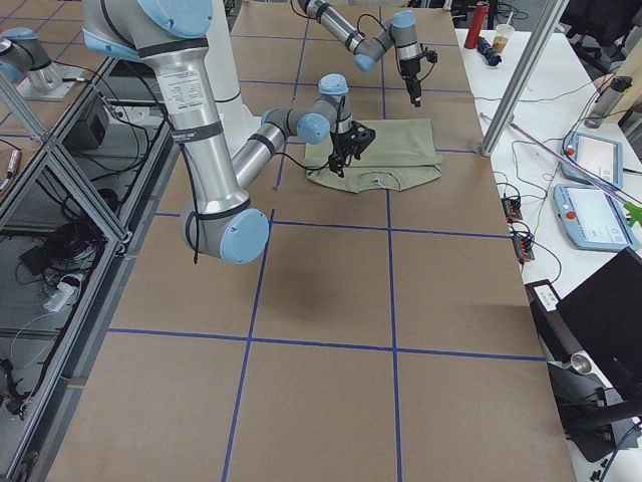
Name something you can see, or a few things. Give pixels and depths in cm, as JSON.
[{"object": "aluminium frame post", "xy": [550, 15], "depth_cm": 101.8}, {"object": "red cylindrical bottle", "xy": [478, 17], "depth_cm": 195.2}, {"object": "clear water bottle", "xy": [608, 97], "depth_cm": 164.3}, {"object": "black laptop", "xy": [605, 311], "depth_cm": 86.1}, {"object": "folded dark blue umbrella", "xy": [484, 47], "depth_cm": 202.5}, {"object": "black box device", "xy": [91, 129], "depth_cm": 243.0}]
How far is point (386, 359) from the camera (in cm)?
98.9
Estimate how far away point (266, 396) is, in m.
0.94
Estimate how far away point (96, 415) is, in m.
0.91
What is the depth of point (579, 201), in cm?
141.1
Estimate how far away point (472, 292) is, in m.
1.10
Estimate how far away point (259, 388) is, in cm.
94.8
